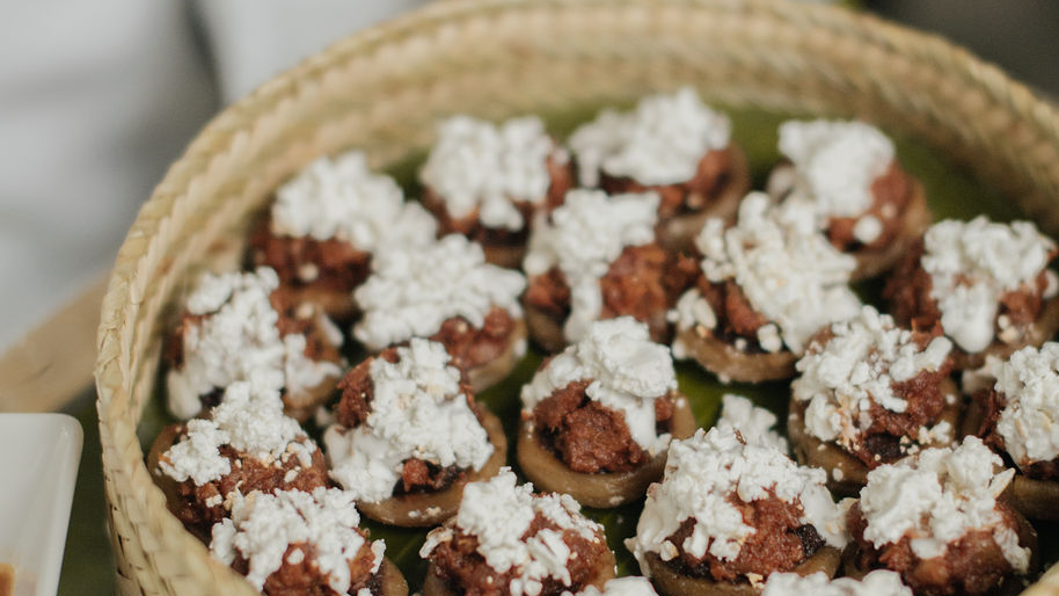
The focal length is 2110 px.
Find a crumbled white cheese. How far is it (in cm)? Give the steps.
Location: (723, 493)
Edges: (642, 507), (826, 487)
Size in the image = √((826 − 642)² + (507 − 487)²) = 185 px
Physical size ≈ 4.2 cm
Depth = focal length × physical size / size in the image = 2110 × 4.2 / 185 = 47.9 cm
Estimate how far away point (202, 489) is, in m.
0.486
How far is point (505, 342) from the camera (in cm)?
53.3
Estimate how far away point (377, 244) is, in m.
0.542
